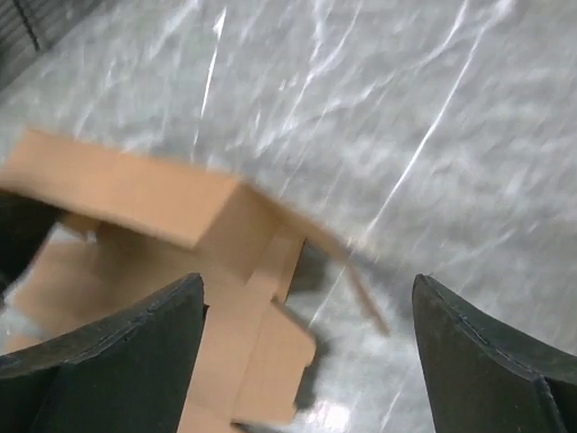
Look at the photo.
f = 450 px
whats closer to the camera the spot at pixel (144, 60) or the spot at pixel (165, 185)
Answer: the spot at pixel (165, 185)
Camera distance of the spot at pixel (145, 199)?
Answer: around 10.3 in
How much distance separates the camera from the spot at pixel (238, 42)?
Answer: around 15.4 in
Taking 30 in as the threshold, is the spot at pixel (571, 0) beyond it from the camera?
Answer: no
How far does the camera sit from the spot at pixel (330, 95)?
Answer: around 13.7 in
